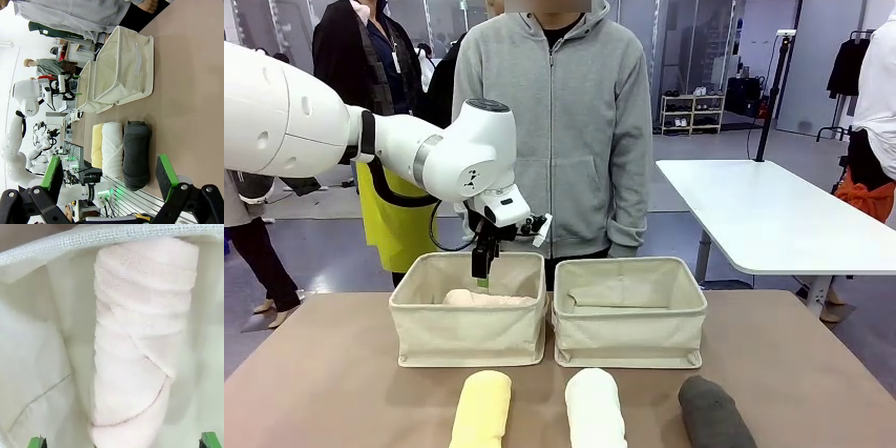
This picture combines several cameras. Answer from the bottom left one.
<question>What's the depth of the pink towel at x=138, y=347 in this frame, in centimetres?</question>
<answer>20.0 cm</answer>
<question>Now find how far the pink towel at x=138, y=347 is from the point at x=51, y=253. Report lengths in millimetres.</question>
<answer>104 mm</answer>
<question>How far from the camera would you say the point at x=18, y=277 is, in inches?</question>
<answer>8.0 in</answer>
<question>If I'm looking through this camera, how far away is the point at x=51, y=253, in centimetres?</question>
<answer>11.9 cm</answer>
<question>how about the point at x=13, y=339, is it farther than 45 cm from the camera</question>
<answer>No</answer>
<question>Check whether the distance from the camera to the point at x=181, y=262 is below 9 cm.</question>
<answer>No</answer>
